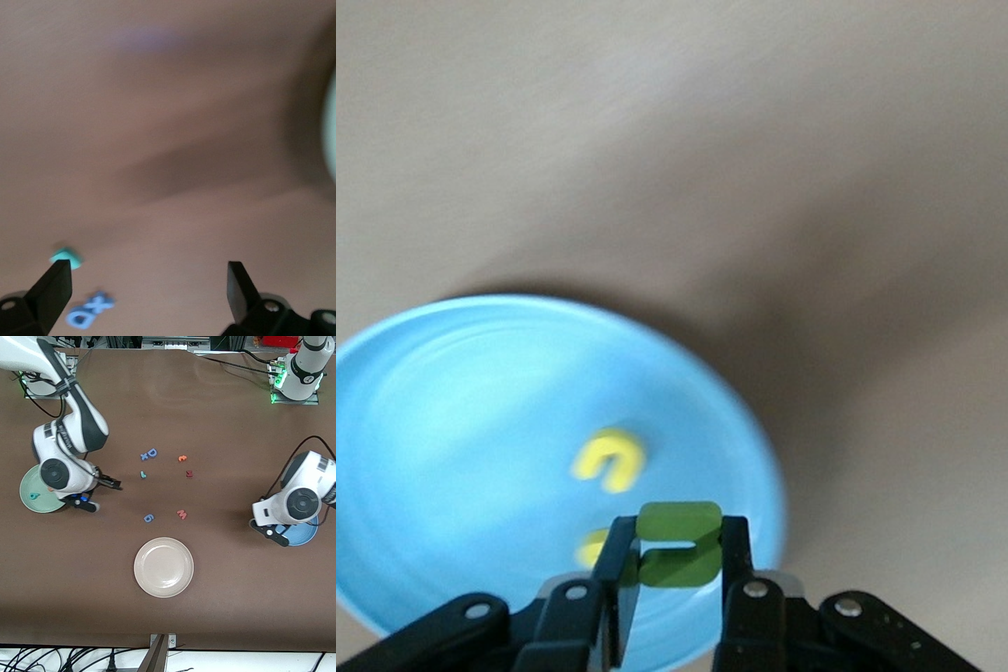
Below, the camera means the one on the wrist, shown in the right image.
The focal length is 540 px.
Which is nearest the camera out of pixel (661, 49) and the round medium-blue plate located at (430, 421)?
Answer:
Pixel (661, 49).
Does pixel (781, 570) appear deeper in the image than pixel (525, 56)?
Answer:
Yep.
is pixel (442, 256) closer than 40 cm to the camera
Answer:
Yep.
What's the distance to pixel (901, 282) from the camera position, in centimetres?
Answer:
Approximately 20.2 cm.
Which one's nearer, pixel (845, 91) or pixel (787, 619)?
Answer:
Pixel (787, 619).
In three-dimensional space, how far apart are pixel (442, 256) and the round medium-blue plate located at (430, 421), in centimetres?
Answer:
Approximately 6.9 cm.
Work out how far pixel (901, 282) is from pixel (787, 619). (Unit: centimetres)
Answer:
Approximately 13.7 cm.
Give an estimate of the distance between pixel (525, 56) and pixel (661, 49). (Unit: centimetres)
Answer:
Approximately 4.5 cm.
